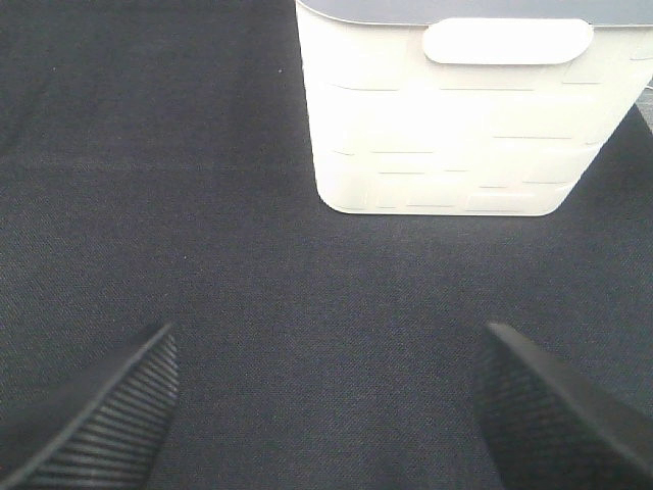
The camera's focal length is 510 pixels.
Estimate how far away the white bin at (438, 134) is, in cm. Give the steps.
Physical span ≈ 20.1 cm
Edges: (307, 108), (630, 108)
Span in the image = 630 − 307 = 323 px
Depth = focal length × physical span ÷ span in the image = 510 × 20.1 ÷ 323 = 31.7 cm
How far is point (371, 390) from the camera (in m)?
0.329
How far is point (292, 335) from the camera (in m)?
0.351
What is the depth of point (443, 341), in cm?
34.9
